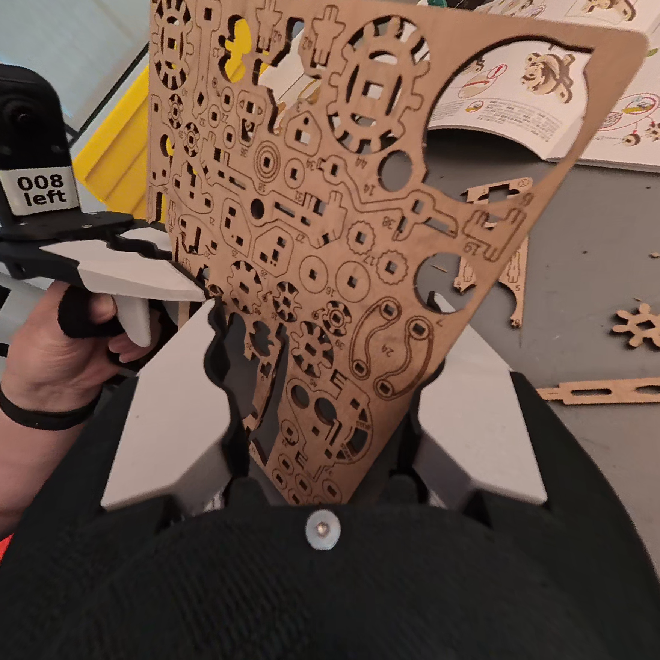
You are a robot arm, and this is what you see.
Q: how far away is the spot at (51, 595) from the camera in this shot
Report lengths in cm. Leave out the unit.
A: 4.8
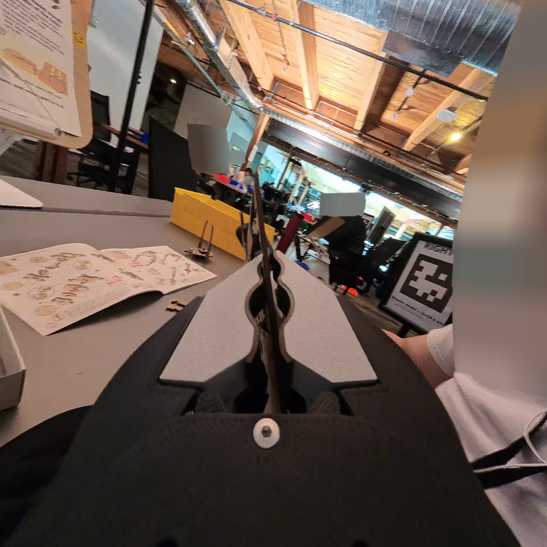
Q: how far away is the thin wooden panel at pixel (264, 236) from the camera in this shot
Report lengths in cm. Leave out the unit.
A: 12.6
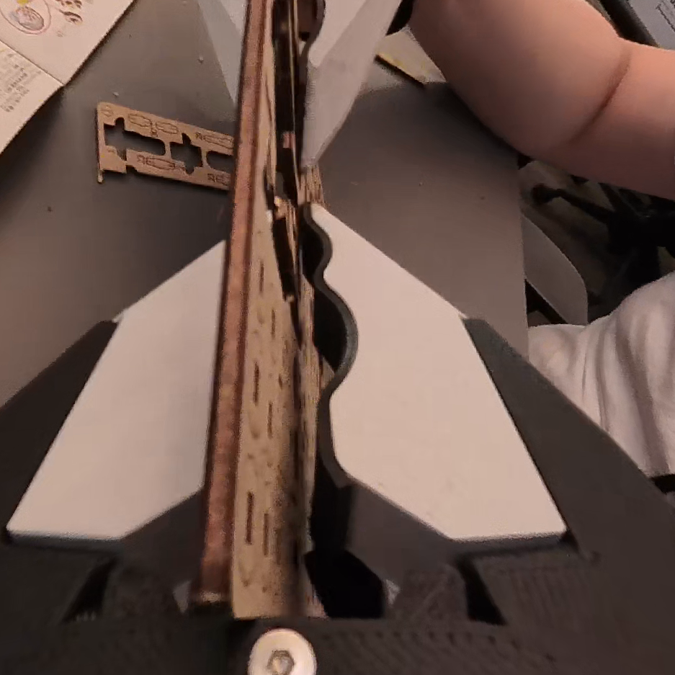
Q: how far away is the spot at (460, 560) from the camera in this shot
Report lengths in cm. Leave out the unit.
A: 6.8
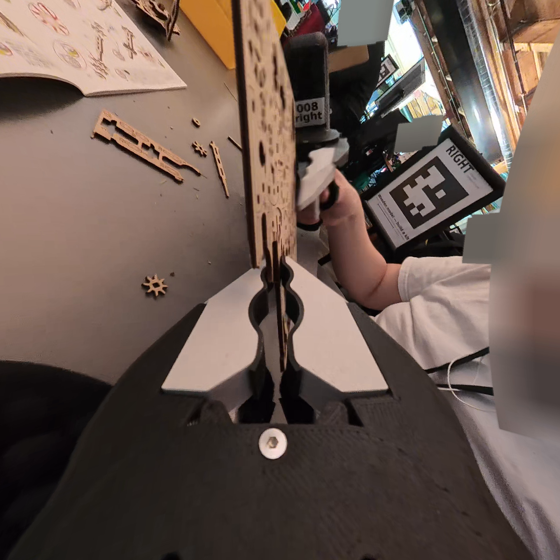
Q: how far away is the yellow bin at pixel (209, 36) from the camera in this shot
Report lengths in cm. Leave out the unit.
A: 39.1
